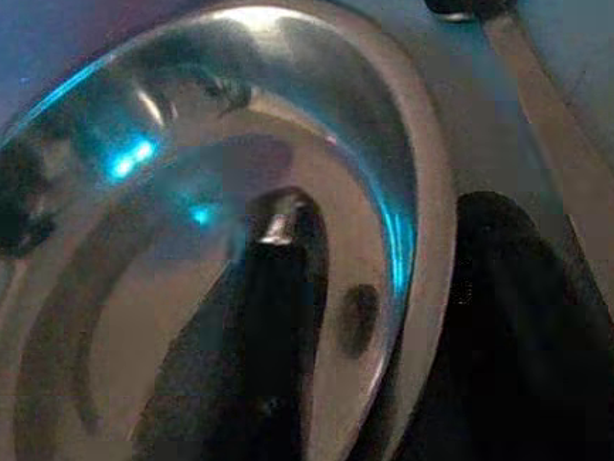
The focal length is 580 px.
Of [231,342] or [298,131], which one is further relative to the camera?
[298,131]

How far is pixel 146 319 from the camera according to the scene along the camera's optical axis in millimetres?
149

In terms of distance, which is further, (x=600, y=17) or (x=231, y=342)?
(x=600, y=17)

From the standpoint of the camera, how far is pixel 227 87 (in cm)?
15.3

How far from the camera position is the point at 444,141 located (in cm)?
9.5

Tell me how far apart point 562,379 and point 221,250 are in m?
0.099

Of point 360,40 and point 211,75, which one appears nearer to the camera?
point 360,40

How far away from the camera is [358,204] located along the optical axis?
0.405ft

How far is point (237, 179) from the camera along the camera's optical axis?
152 millimetres

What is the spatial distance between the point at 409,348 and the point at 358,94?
6.5cm

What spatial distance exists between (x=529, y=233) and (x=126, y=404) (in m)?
0.099

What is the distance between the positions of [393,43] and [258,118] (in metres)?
0.048

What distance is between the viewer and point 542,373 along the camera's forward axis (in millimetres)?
62

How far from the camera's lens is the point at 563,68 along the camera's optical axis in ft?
0.346

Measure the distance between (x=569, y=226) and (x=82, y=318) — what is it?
0.125 metres

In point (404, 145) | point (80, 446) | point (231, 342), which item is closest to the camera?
point (231, 342)

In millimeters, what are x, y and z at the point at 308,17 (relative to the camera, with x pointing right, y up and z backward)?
(0, 47, -123)

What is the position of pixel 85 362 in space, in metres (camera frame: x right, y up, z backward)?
(-0.056, -0.033, -0.150)

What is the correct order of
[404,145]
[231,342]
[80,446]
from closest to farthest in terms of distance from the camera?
1. [231,342]
2. [404,145]
3. [80,446]

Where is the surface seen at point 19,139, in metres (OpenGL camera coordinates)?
(-0.082, 0.026, -0.165)

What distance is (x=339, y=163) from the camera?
13.1cm

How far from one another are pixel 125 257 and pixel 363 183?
76 millimetres

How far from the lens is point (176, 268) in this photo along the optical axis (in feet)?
0.499
